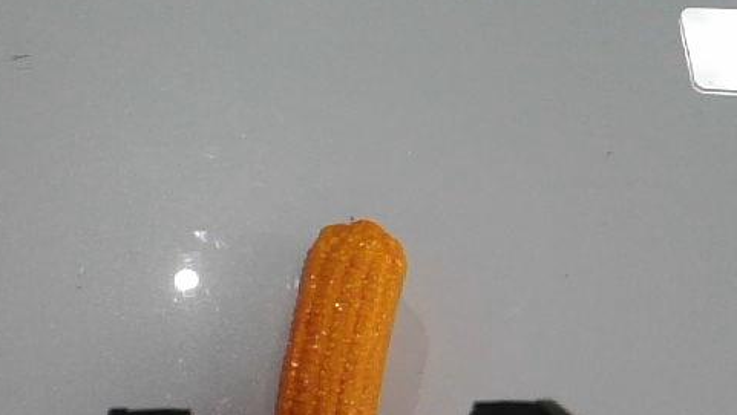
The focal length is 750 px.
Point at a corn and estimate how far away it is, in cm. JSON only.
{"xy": [353, 277], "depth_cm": 32.1}
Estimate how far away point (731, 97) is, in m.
0.426
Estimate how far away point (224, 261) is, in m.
0.379
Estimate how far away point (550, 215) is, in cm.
38.7
